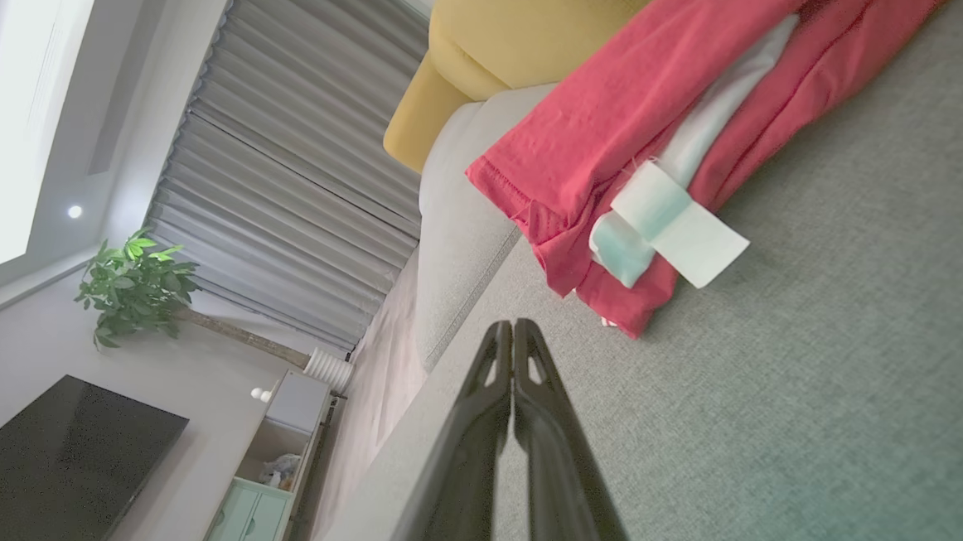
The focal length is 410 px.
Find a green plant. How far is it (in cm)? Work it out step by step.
Location: (134, 288)
Edges: (111, 347), (157, 243)
Apparent size = √((157 − 111)² + (347 − 243)²) = 114 px
Physical size ≈ 78.7 cm
Depth = focal length × physical size / apparent size = 410 × 78.7 / 114 = 283.0 cm
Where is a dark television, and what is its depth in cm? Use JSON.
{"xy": [61, 459], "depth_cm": 192.7}
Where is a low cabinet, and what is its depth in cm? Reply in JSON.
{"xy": [246, 524], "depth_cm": 197.9}
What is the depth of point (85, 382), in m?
2.306
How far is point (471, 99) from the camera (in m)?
2.465
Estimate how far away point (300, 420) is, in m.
2.659
